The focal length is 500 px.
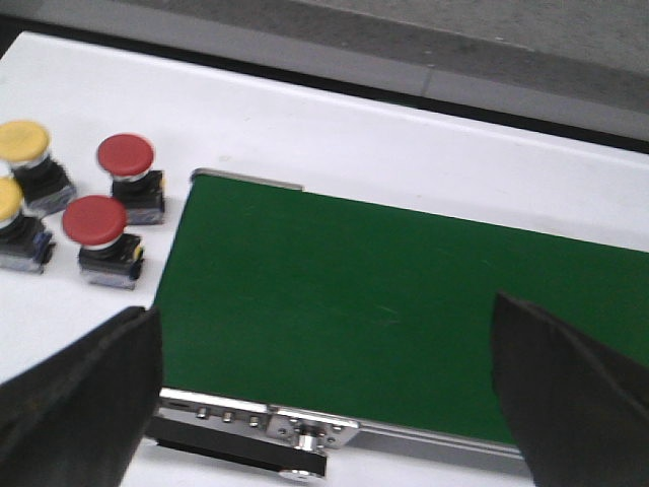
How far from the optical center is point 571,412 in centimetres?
7.8

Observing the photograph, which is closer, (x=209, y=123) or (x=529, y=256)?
(x=529, y=256)

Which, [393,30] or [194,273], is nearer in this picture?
[194,273]

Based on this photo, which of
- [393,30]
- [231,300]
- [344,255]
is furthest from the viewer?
[393,30]

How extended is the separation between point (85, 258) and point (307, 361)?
0.17 meters

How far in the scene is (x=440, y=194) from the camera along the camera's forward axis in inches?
18.15

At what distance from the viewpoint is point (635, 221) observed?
0.48 m

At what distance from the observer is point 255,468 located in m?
0.32

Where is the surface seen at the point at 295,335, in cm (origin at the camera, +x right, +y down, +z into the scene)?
(-1.8, 6.8, 29.5)

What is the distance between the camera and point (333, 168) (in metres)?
0.46

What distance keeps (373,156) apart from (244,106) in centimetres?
13.5

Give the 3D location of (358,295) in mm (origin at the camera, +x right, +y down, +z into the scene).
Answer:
(21, 47, 315)

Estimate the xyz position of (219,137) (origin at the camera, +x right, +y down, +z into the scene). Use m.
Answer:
(-0.098, -0.077, 0.459)

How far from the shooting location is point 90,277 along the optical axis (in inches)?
13.82

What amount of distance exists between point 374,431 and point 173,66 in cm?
39.7

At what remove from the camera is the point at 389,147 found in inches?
19.06

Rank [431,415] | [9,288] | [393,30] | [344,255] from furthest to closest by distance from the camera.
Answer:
[393,30]
[9,288]
[344,255]
[431,415]

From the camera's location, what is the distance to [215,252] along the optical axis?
0.32 metres

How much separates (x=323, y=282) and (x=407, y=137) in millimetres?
232

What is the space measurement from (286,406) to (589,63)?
0.40m

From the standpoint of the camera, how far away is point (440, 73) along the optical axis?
1.599 feet

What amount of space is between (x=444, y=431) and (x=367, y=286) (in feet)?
0.31
